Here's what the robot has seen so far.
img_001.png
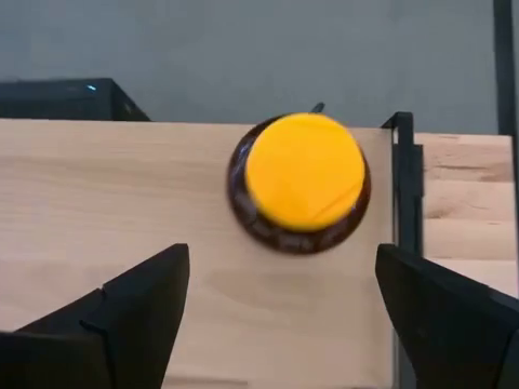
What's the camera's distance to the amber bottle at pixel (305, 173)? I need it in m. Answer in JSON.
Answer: {"result_m": 0.138}
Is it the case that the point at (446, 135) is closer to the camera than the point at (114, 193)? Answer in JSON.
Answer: {"result": false}
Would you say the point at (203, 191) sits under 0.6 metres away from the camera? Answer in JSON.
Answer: {"result": true}
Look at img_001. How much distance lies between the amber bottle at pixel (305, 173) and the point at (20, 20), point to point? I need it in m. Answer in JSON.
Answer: {"result_m": 1.657}
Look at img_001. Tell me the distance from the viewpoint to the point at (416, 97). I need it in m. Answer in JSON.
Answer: {"result_m": 1.298}
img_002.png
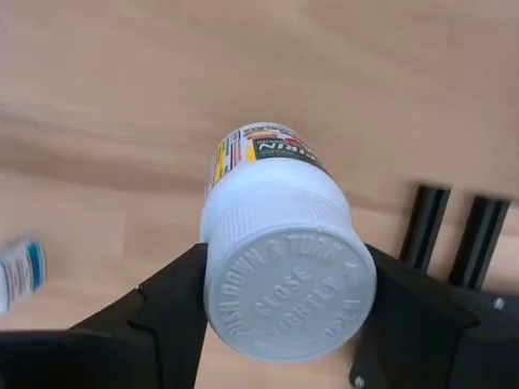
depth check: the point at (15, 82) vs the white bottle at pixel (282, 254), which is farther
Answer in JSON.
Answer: {"result": "point at (15, 82)"}
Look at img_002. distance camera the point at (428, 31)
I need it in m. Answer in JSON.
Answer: {"result_m": 0.170}
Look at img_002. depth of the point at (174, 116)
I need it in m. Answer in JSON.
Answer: {"result_m": 0.178}
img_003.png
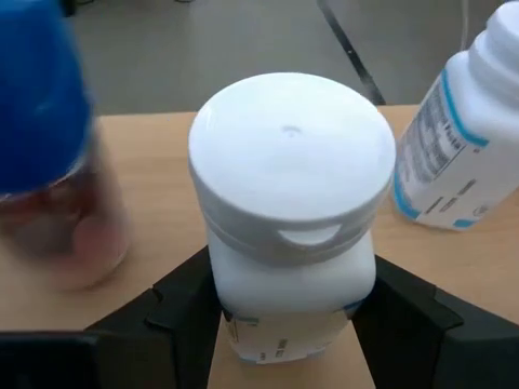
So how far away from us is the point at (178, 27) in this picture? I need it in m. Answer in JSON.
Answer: {"result_m": 2.032}
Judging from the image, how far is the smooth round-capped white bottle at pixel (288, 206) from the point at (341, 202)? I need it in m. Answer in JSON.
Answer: {"result_m": 0.010}
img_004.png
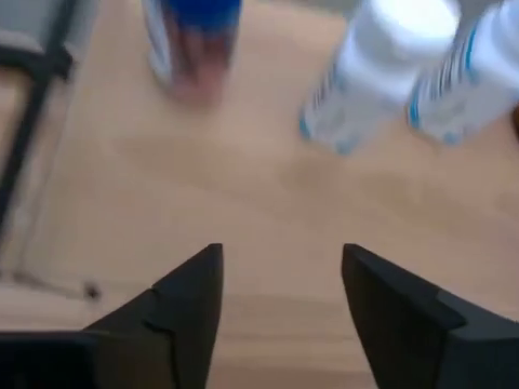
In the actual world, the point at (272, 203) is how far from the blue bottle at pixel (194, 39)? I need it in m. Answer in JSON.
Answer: {"result_m": 0.089}
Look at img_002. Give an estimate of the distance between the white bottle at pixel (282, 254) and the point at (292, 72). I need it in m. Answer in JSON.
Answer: {"result_m": 0.120}
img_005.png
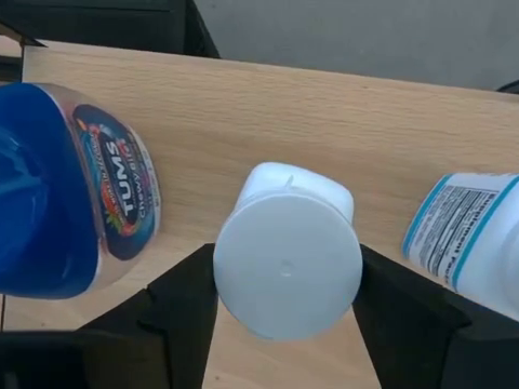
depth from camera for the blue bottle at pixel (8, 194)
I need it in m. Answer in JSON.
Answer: {"result_m": 0.091}
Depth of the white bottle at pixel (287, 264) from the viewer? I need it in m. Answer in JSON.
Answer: {"result_m": 0.090}
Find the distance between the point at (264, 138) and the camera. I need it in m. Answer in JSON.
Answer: {"result_m": 0.178}
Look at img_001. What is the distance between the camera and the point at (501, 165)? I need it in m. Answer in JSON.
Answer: {"result_m": 0.429}
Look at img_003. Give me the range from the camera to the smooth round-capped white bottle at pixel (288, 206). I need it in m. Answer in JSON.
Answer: {"result_m": 0.062}
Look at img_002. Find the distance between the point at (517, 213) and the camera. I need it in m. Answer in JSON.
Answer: {"result_m": 0.329}
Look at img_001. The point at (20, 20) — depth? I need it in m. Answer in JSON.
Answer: {"result_m": 1.332}
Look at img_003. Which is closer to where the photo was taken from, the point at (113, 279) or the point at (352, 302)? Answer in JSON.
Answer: {"result": "point at (352, 302)"}
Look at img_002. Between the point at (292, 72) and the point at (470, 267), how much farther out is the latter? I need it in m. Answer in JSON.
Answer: {"result_m": 0.152}
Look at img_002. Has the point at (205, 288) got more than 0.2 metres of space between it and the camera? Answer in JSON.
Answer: {"result": false}
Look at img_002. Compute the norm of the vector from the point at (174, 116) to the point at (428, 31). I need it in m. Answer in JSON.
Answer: {"result_m": 0.131}
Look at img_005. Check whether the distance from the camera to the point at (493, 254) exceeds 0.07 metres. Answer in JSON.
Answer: {"result": true}
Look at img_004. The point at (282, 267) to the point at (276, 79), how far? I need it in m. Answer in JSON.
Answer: {"result_m": 0.117}
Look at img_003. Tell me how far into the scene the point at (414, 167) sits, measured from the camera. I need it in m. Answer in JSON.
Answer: {"result_m": 0.147}
